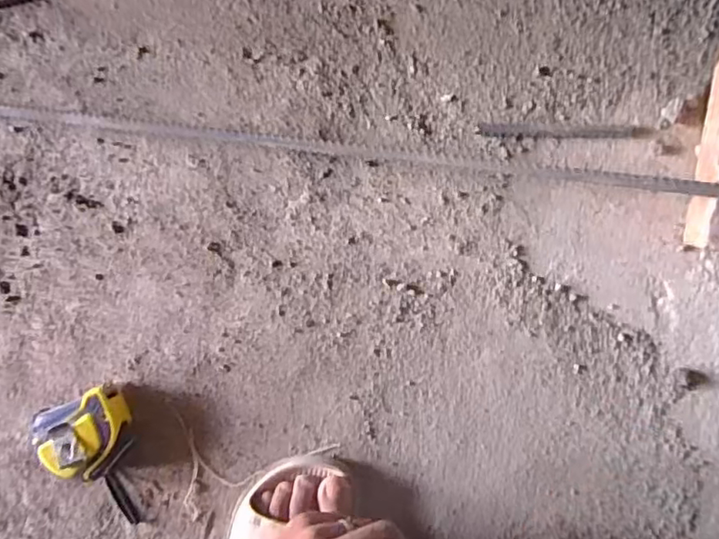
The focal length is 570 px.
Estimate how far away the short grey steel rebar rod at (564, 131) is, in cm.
45.2
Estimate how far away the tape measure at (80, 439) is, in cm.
48.8
